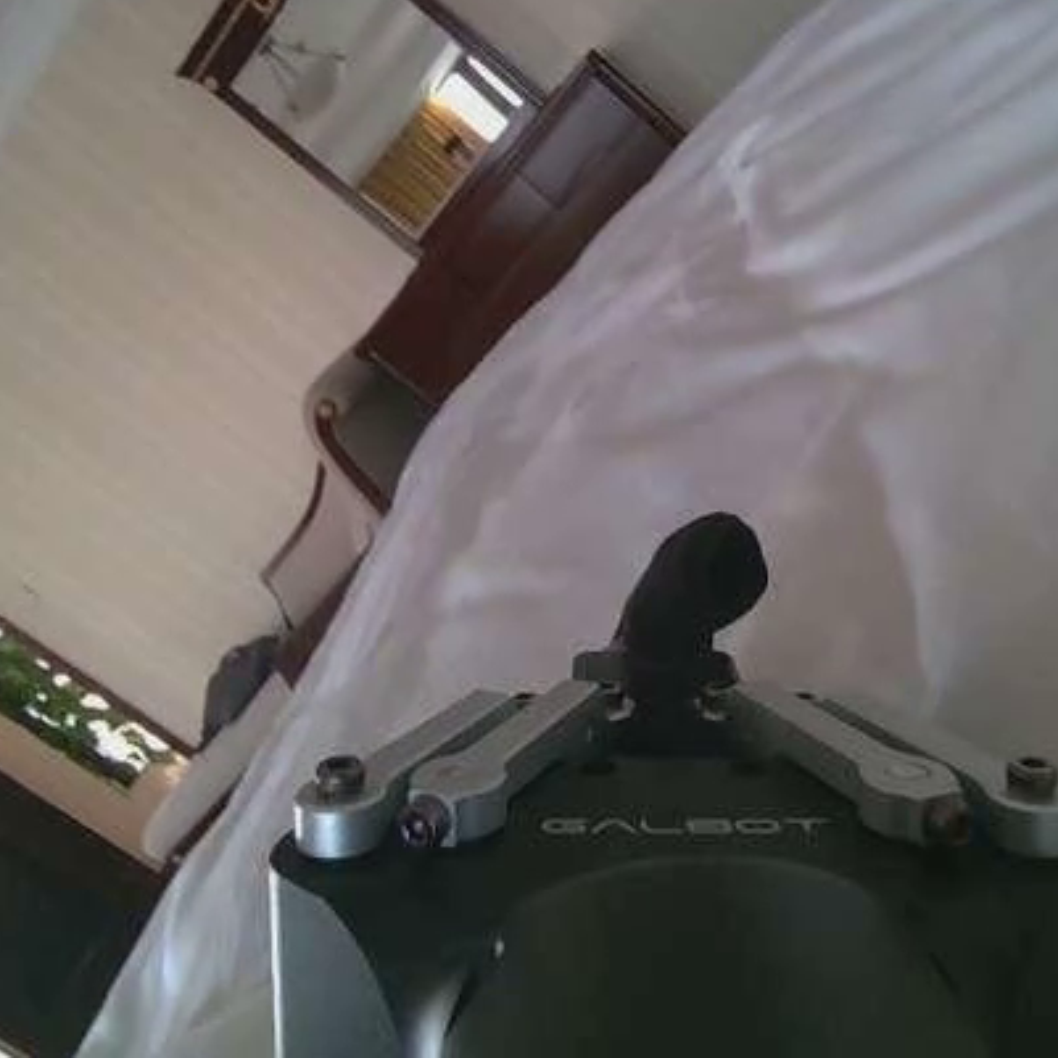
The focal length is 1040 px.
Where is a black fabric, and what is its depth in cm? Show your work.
Pixel: (249, 663)
Opposite edges: (203, 723), (268, 637)
Size in pixels = sqrt((268 - 203)^2 + (723 - 637)^2) = 108 px
Real size: about 41.1 cm
Depth = focal length * real size / size in pixels = 1040 * 41.1 / 108 = 395.8 cm
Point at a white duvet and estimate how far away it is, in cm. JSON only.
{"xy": [1035, 299], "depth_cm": 29.5}
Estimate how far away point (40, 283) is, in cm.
371.5
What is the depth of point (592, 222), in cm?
303.4
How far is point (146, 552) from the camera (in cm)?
406.7
